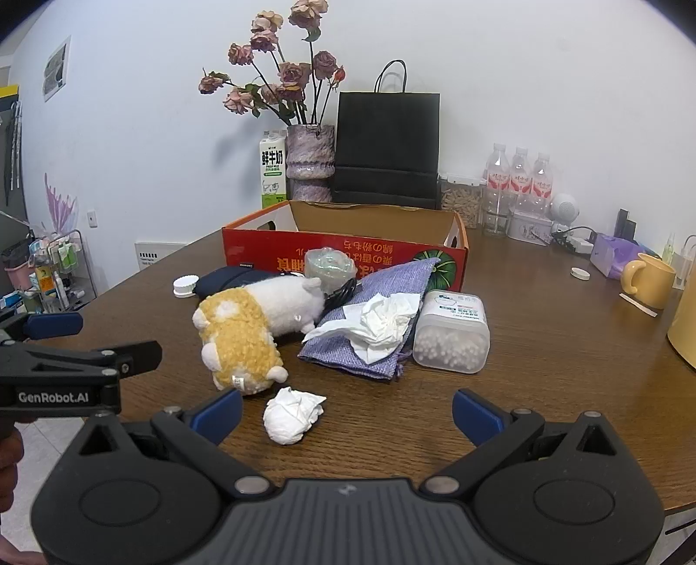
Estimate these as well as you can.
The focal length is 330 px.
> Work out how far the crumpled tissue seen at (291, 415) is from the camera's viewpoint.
20.8 centimetres
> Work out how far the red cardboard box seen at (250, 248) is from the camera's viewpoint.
43.1 centimetres
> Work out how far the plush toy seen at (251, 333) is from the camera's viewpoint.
24.1 centimetres
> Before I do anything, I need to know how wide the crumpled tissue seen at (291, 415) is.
3.5 centimetres
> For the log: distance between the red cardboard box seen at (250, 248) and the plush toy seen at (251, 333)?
22.6 centimetres
